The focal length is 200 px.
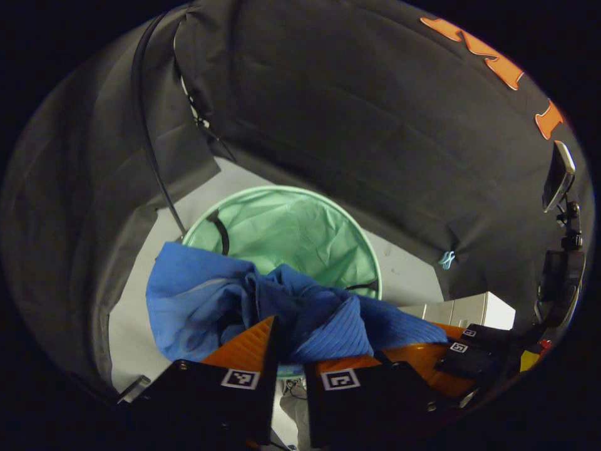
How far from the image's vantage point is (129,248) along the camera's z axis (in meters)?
0.35

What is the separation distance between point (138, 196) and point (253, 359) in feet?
1.58

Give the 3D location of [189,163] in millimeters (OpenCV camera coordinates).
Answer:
(-262, -168, 402)

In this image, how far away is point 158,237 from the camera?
0.39m

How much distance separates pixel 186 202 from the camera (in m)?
0.44

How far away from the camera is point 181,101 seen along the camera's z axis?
0.887 ft

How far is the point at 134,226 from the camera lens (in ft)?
1.19

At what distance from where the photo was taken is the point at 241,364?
0.07 metres

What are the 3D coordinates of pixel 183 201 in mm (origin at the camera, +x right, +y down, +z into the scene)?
(-294, -70, 439)

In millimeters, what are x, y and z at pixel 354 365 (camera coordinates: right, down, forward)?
(27, 78, 73)

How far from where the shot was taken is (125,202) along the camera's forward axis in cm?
32.8

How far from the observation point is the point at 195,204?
444mm

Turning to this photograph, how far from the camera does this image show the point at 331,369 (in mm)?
70
